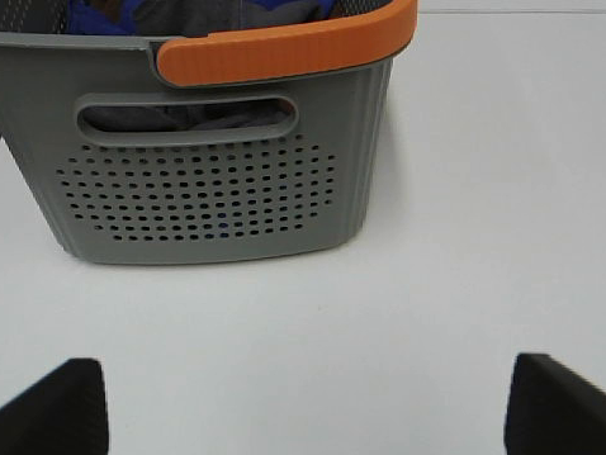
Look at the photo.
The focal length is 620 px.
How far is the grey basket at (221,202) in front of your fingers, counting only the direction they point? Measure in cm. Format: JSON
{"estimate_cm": 28.5}

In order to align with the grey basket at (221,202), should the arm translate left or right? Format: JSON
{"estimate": "left"}

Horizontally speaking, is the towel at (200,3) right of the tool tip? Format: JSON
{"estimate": false}

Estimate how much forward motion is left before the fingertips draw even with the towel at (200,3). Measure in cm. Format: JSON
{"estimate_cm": 38.0}

